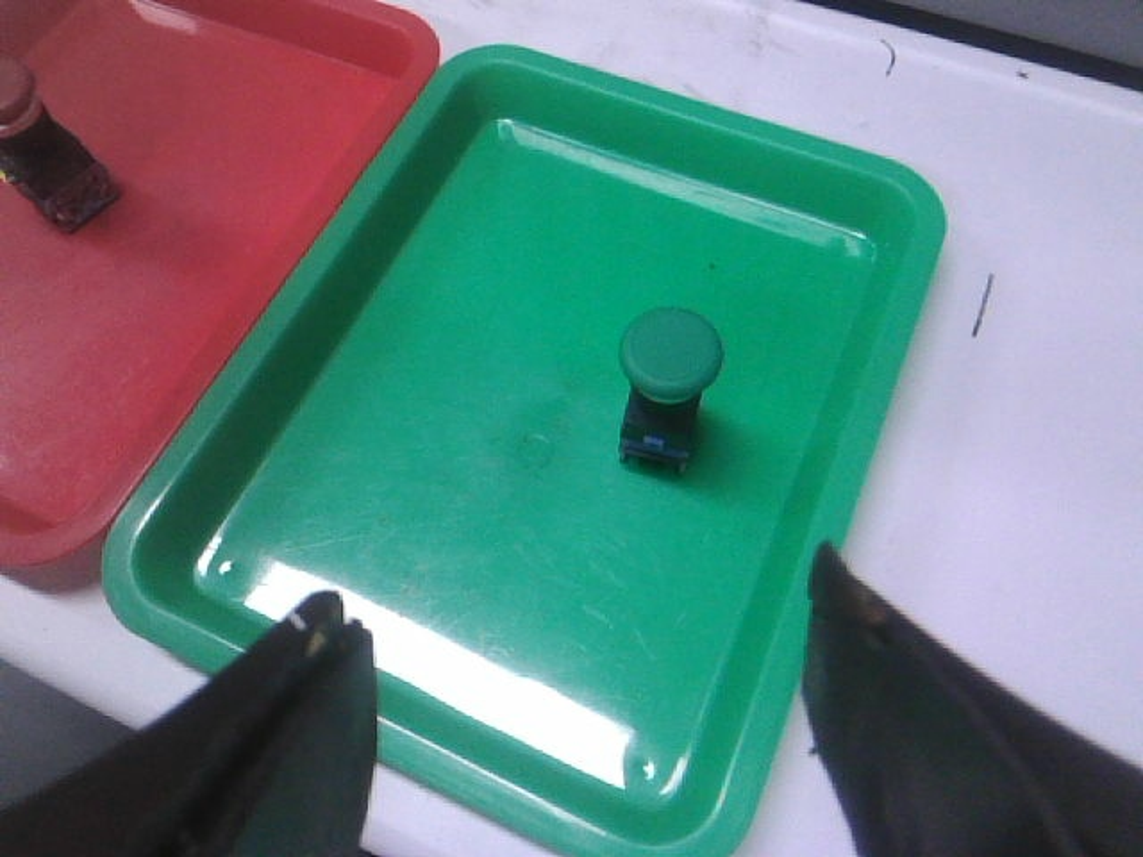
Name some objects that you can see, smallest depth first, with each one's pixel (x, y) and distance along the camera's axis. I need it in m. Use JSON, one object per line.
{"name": "green push button", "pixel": [668, 354], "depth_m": 0.318}
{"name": "green tray", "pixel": [586, 652], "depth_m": 0.345}
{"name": "red tray", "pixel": [231, 133], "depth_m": 0.472}

